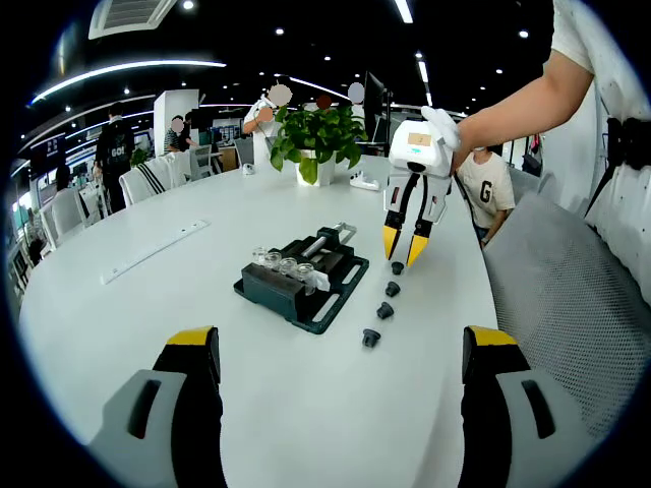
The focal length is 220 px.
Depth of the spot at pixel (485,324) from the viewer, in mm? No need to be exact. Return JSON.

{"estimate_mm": 206}

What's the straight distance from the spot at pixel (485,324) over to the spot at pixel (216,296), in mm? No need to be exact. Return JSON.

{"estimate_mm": 352}

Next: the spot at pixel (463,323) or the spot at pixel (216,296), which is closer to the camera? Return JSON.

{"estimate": "spot at pixel (463,323)"}

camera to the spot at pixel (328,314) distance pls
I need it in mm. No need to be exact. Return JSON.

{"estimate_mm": 229}

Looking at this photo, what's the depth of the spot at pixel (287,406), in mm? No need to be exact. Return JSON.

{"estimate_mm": 135}

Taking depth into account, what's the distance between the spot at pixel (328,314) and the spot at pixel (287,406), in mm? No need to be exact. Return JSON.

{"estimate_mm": 113}

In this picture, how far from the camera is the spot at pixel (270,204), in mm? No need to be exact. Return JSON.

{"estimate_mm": 572}

